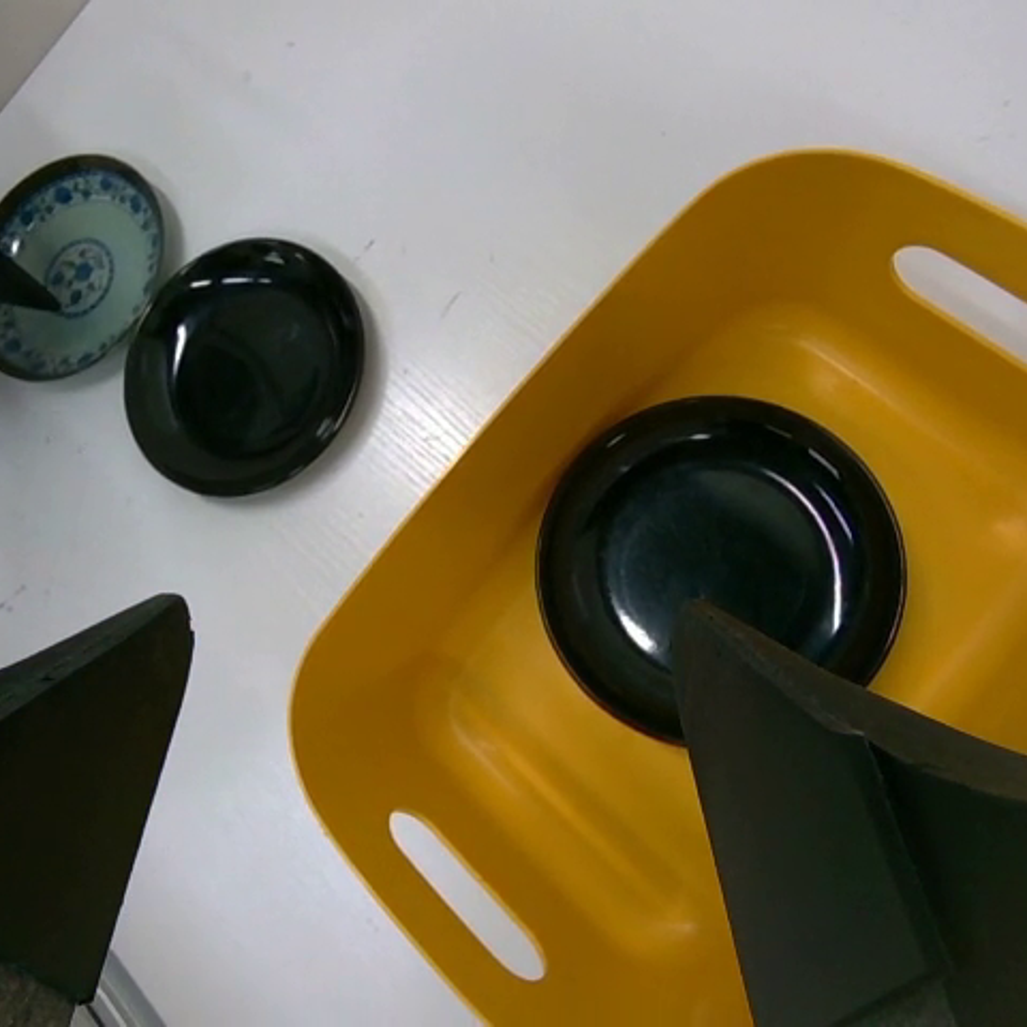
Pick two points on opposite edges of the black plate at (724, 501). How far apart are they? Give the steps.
Physical size ~ 14.8 cm
Opposite edges: (542, 612), (889, 505)
Apparent size = sqrt((889 - 542)**2 + (612 - 505)**2) = 363 px
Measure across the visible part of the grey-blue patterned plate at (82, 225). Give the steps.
Physical size ~ 14.7 cm
Opposite edges: (39, 379), (96, 157)
Apparent size = sqrt((96 - 39)**2 + (379 - 157)**2) = 229 px
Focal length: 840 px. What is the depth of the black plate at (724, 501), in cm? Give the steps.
Depth = focal length * physical size / apparent size = 840 * 14.8 / 363 = 34.2 cm
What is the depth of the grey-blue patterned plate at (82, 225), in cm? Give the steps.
Depth = focal length * physical size / apparent size = 840 * 14.7 / 229 = 53.9 cm
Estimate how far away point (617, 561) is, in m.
0.37
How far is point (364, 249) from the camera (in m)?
0.47
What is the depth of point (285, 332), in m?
0.47
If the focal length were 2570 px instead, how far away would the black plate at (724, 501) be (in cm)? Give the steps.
Depth = focal length * physical size / apparent size = 2570 * 14.8 / 363 = 104.8 cm
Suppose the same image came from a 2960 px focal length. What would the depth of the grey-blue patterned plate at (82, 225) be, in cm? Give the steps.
Depth = focal length * physical size / apparent size = 2960 * 14.7 / 229 = 190.0 cm
